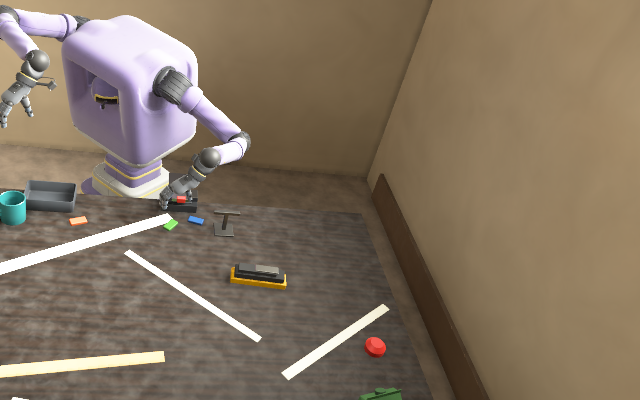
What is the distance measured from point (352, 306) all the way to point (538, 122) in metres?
1.102

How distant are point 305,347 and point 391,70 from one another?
2.236 meters

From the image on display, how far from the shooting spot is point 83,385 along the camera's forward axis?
1561mm

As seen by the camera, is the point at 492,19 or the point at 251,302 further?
the point at 492,19

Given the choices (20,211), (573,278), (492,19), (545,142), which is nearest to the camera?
(20,211)

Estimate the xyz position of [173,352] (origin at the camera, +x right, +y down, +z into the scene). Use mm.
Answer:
(-425, 443, 1712)

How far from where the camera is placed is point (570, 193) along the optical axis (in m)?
2.205

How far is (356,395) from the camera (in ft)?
5.756

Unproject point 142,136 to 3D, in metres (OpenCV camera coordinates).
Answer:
(-0.668, -0.239, 2.220)

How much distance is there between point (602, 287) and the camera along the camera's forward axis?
6.646ft

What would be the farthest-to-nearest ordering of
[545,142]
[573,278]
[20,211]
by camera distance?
[545,142]
[573,278]
[20,211]

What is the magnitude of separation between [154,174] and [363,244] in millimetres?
989

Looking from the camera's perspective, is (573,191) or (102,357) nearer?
(102,357)

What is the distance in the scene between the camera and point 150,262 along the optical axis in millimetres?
1966

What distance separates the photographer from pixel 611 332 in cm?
197.5

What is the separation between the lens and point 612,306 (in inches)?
77.89

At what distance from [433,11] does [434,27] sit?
101 millimetres

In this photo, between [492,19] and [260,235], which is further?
[492,19]

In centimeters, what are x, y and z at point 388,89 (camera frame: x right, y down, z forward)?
(43.1, -69.6, 371.3)

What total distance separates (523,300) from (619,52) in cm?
101.7

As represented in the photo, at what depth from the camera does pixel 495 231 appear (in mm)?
2634

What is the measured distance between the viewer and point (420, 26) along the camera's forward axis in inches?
137.10

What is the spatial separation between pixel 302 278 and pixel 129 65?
38.33 inches
